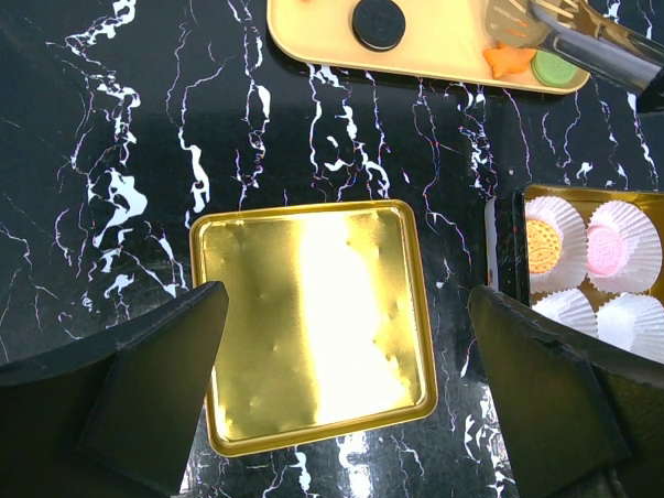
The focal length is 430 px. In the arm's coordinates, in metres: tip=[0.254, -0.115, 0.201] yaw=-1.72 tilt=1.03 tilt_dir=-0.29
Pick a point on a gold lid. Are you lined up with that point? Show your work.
Gold lid: pixel (314, 326)
Going straight down, the gripper lands at: (294, 300)
Error right in the image ~ 0.017 m
Error up in the image ~ -0.020 m
Image right, in the arm's axes = (cos(yaw), sin(yaw)) = (cos(-1.72), sin(-1.72)) = (-0.149, -0.989)
Image up, in the arm's axes = (-sin(yaw), cos(yaw)) = (0.989, -0.149)
Move = error right * image right + error up * image up = 0.017 * (-0.149, -0.989) + (-0.020) * (0.989, -0.149) = (-0.022, -0.014) m
New position = tip + move = (0.254, -0.115) + (-0.022, -0.014) = (0.232, -0.129) m
Length of the move = sqrt((-0.022)**2 + (-0.014)**2) = 0.026 m
Lined up (within 0.02 m)? 0.026 >= 0.02, so no
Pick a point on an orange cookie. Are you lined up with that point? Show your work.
Orange cookie: pixel (509, 60)
Going straight down, the gripper lands at: (294, 300)
Error right in the image ~ 0.185 m
Error up in the image ~ 0.219 m
Image right, in the arm's axes = (cos(yaw), sin(yaw)) = (cos(-1.72), sin(-1.72)) = (-0.149, -0.989)
Image up, in the arm's axes = (-sin(yaw), cos(yaw)) = (0.989, -0.149)
Move = error right * image right + error up * image up = 0.185 * (-0.149, -0.989) + 0.219 * (0.989, -0.149) = (0.189, -0.216) m
New position = tip + move = (0.254, -0.115) + (0.189, -0.216) = (0.443, -0.331) m
Length of the move = sqrt(0.189**2 + (-0.216)**2) = 0.287 m
Lined up (within 0.02 m)? 0.287 >= 0.02, so no
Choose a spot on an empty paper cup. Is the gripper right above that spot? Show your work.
Empty paper cup: pixel (637, 324)
Going straight down, the gripper lands at: (294, 300)
Error right in the image ~ 0.305 m
Error up in the image ~ -0.017 m
Image right, in the arm's axes = (cos(yaw), sin(yaw)) = (cos(-1.72), sin(-1.72)) = (-0.149, -0.989)
Image up, in the arm's axes = (-sin(yaw), cos(yaw)) = (0.989, -0.149)
Move = error right * image right + error up * image up = 0.305 * (-0.149, -0.989) + (-0.017) * (0.989, -0.149) = (-0.062, -0.299) m
New position = tip + move = (0.254, -0.115) + (-0.062, -0.299) = (0.192, -0.414) m
Length of the move = sqrt((-0.062)**2 + (-0.299)**2) = 0.305 m
Lined up (within 0.02 m)? 0.305 >= 0.02, so no
